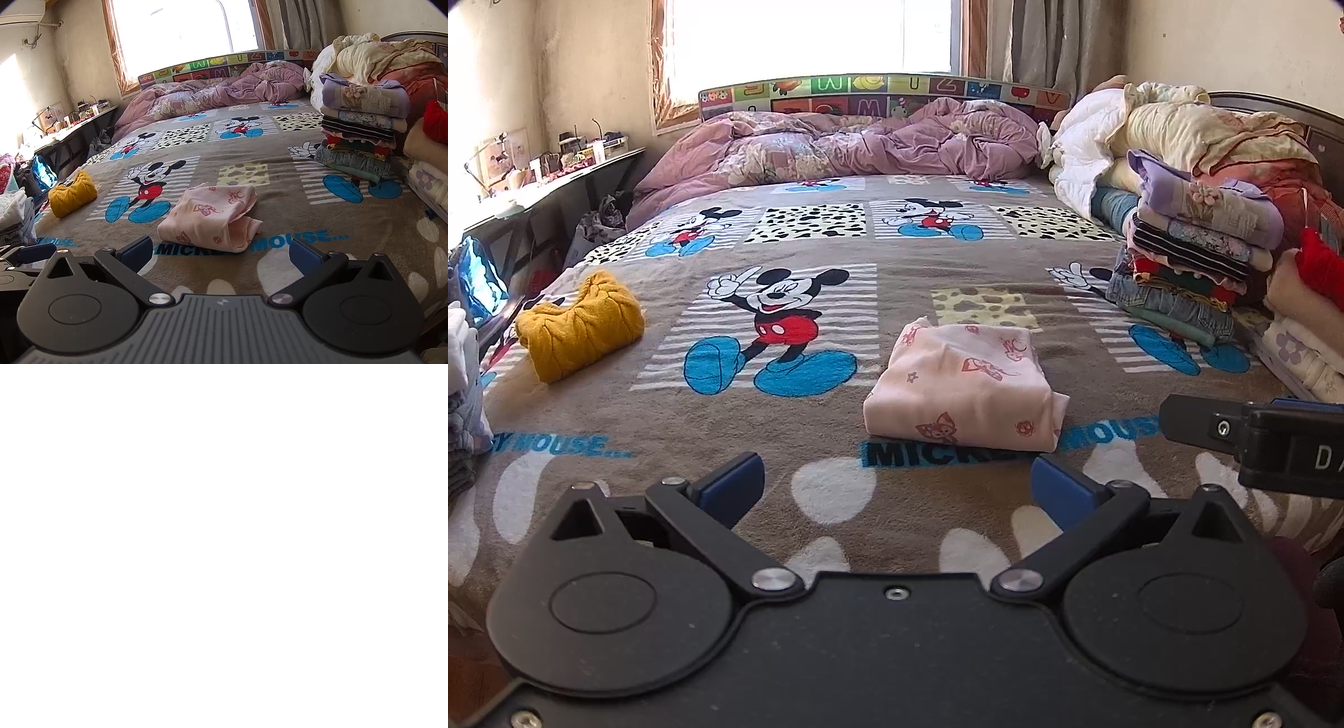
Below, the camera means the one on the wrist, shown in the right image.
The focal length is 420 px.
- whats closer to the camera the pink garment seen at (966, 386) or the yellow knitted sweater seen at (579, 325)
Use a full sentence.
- Looking at the pink garment seen at (966, 386) and the yellow knitted sweater seen at (579, 325), what sits nearer the lens is the pink garment.
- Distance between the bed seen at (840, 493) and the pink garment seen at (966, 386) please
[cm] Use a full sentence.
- The straight-line distance between the bed seen at (840, 493) and the pink garment seen at (966, 386) is 13.9 centimetres.
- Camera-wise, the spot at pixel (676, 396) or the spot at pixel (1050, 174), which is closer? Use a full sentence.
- Comparing how far the spot at pixel (676, 396) and the spot at pixel (1050, 174) are from the camera, the nearer is the spot at pixel (676, 396).
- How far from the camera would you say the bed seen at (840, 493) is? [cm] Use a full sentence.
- The bed seen at (840, 493) is at a depth of 33.2 centimetres.
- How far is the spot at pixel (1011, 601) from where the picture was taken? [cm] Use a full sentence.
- The distance from the camera to the spot at pixel (1011, 601) comes out to 5.5 centimetres.
